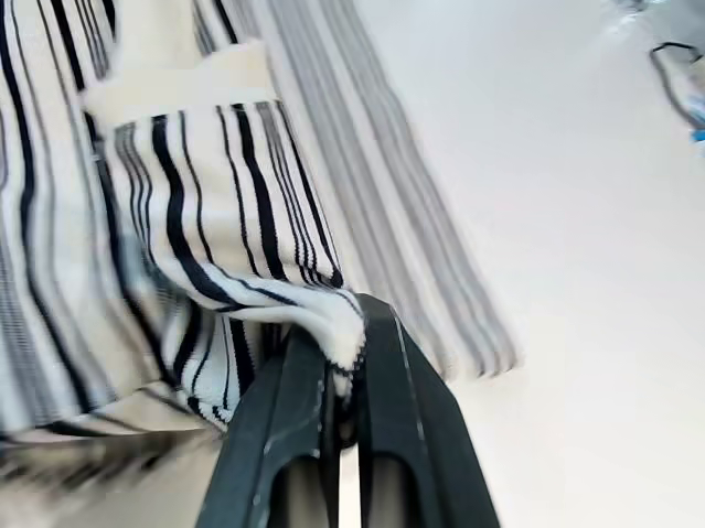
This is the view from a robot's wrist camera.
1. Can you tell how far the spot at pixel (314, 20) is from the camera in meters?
0.238 metres from the camera.
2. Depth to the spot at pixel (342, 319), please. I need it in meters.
Depth: 0.067 metres.
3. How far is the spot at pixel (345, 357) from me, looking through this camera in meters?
About 0.063 metres.
